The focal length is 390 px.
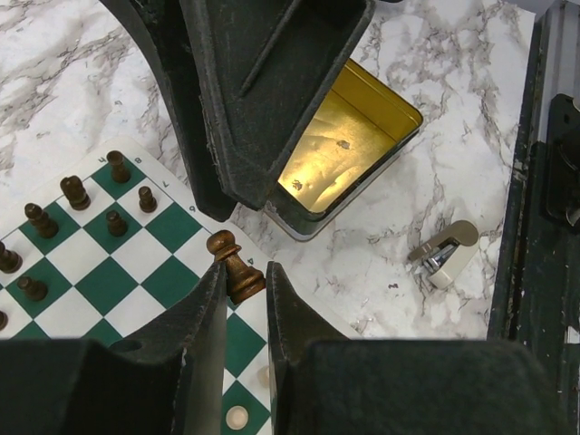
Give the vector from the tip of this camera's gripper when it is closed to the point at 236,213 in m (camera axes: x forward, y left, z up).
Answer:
(0.218, 0.034, 0.024)

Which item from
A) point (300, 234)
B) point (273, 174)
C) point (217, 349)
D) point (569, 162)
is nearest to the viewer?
point (217, 349)

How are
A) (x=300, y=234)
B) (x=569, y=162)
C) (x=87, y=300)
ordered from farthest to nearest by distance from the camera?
1. (x=569, y=162)
2. (x=300, y=234)
3. (x=87, y=300)

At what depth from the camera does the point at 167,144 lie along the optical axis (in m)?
0.386

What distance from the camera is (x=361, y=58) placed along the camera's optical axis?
19.63 inches

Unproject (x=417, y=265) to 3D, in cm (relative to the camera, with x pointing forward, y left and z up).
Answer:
(37.8, -12.0, -4.6)

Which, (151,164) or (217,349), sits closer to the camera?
(217,349)

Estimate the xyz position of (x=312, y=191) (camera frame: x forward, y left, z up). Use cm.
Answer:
(38.9, -2.1, 2.5)

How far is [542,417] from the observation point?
31 millimetres

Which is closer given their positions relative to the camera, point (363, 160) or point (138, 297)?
point (138, 297)

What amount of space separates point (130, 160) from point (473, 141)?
0.380 metres

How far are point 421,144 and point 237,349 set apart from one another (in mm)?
301

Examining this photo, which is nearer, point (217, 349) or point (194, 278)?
point (217, 349)

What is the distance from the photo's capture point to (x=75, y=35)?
42.8 cm

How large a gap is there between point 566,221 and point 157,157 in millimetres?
428

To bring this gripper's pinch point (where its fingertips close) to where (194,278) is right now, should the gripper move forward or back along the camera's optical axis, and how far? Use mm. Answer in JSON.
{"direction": "forward", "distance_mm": 180}

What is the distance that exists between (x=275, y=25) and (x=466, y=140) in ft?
1.301

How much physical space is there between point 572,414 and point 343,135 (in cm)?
32.3

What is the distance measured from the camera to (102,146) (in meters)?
0.369

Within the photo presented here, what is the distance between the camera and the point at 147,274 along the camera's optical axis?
32.2 centimetres

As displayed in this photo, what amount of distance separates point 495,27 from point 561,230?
0.325 metres

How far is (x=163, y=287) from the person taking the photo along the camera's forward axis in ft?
1.048

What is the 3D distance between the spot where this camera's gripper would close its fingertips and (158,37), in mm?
97

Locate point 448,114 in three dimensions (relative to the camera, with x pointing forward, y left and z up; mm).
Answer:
(480, -188, 123)

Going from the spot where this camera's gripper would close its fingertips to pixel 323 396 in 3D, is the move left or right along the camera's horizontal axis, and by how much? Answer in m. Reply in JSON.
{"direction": "right", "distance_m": 0.019}

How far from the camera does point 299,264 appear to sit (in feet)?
1.166

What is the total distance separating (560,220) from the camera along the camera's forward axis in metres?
0.428
